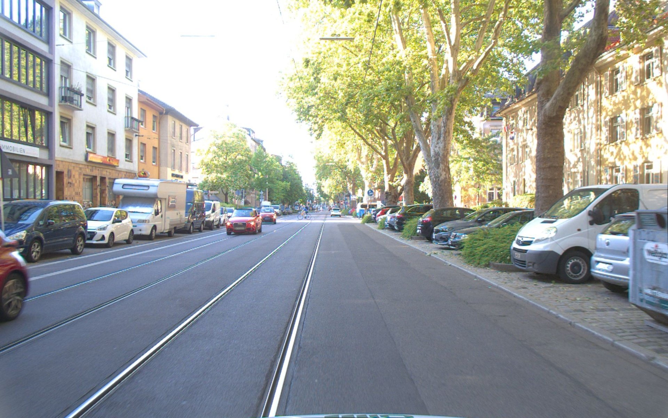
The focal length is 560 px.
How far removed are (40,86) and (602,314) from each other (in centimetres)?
3164

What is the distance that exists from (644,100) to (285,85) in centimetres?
2494

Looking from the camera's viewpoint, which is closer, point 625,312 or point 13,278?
point 13,278

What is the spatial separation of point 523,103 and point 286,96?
20.9 m

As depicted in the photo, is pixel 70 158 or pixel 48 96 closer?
pixel 48 96

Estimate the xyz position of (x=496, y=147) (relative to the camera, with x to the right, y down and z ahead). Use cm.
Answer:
(1647, -578, 5898)

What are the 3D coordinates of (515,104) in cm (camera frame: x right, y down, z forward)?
(1581, -864, 5042)

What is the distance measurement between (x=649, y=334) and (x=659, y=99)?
2765 cm

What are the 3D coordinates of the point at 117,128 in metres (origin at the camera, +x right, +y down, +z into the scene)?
(-16.58, -5.47, 41.95)

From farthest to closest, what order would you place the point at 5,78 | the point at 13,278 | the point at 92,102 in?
the point at 92,102, the point at 5,78, the point at 13,278

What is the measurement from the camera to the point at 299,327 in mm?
7121

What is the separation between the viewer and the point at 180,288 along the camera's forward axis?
34.8ft

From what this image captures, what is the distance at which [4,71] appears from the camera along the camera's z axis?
27.4 meters

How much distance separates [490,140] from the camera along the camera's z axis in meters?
71.0

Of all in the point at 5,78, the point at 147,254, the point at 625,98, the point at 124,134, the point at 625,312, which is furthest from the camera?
the point at 124,134

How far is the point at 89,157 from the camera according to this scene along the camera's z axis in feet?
120

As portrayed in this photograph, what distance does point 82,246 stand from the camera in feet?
63.1

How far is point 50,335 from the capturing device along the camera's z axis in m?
6.67

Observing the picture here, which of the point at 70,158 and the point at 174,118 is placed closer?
the point at 70,158

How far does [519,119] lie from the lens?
168 ft

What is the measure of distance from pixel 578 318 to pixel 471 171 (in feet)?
212

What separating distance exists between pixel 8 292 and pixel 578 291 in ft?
30.4

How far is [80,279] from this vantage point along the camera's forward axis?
11994mm
